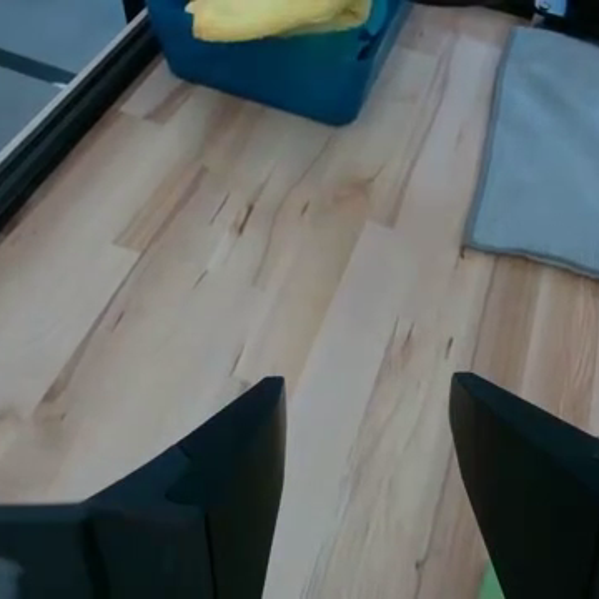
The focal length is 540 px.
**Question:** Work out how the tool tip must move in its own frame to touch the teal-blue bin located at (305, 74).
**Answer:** Go 0.020 metres left, 0.081 metres up and 0.347 metres forward.

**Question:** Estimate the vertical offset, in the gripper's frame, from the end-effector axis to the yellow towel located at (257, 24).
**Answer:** Just 0.111 metres up.

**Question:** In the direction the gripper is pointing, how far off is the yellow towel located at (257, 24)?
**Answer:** Something like 0.311 metres.

